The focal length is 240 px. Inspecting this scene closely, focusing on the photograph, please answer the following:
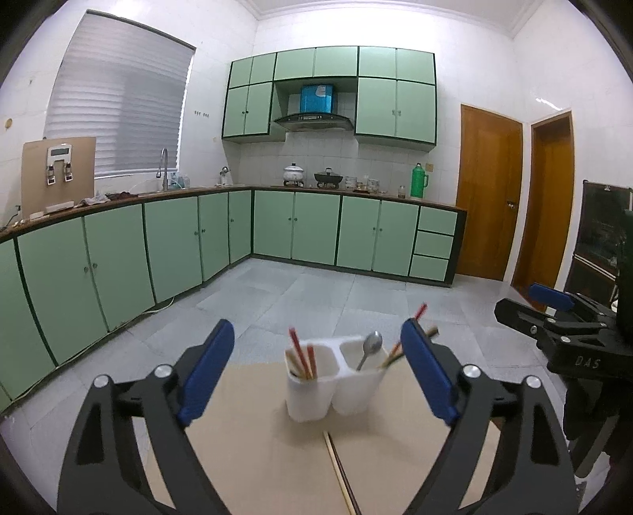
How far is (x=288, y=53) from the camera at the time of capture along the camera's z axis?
193.8cm

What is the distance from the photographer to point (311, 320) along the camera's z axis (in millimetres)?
1532

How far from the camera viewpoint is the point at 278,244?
2.529m

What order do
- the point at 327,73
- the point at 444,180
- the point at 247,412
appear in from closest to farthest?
1. the point at 247,412
2. the point at 327,73
3. the point at 444,180

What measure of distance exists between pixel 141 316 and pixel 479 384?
1782mm

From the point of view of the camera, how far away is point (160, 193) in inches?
52.34

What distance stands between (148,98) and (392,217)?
2.457 m

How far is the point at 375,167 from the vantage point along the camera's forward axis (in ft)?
8.263

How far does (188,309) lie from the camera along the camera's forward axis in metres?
1.485

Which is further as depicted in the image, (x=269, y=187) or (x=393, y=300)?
(x=269, y=187)

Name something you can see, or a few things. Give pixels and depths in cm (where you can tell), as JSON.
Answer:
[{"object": "range hood", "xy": [315, 121], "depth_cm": 214.2}, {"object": "stove", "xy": [325, 185]}]

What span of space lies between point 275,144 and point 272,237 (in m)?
1.215

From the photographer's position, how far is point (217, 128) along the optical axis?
7.647ft

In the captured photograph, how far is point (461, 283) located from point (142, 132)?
3.405m

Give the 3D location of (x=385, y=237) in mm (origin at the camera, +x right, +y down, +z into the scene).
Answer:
(622, -209, 2193)

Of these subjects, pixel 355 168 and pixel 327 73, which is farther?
pixel 355 168

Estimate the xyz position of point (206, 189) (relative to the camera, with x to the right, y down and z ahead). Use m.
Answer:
(-0.875, -0.547, 1.717)

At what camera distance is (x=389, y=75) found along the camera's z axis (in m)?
1.781
